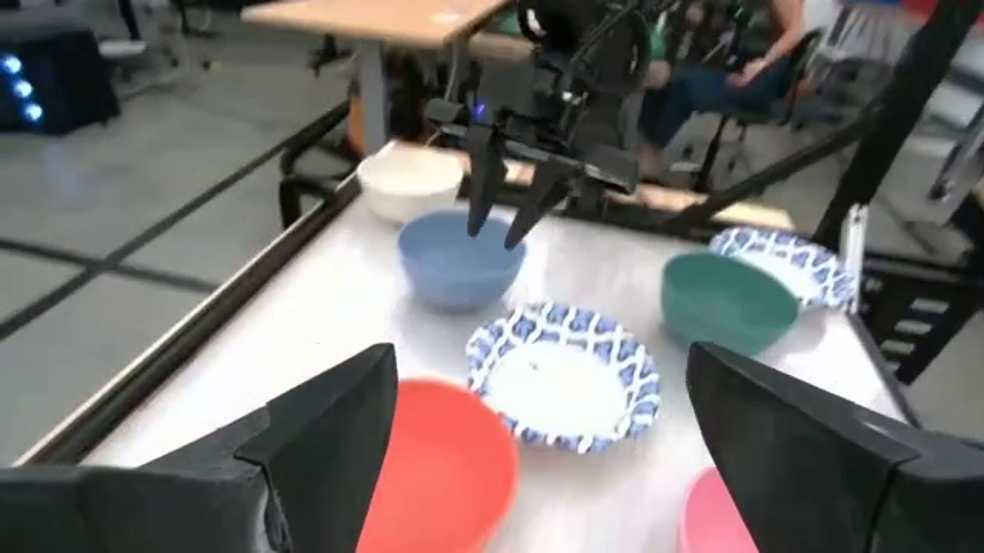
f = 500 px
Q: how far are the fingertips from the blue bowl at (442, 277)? 42.7 cm
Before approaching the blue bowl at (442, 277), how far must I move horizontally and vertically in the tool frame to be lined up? 6.9 cm to the left, then 12.1 cm down
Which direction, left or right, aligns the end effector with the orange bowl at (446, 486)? Left
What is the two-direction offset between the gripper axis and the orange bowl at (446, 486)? 5.1 cm to the left, then 23.3 cm down
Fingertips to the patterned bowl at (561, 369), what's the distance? 43.1 cm
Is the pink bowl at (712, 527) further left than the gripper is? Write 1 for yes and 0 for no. 0
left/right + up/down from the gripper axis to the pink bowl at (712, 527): 15.0 cm to the right, then 24.3 cm down
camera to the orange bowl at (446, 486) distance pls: 39.6 cm
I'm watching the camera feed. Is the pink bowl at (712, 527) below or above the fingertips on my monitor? Below
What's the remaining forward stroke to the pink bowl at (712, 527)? 18.8 cm
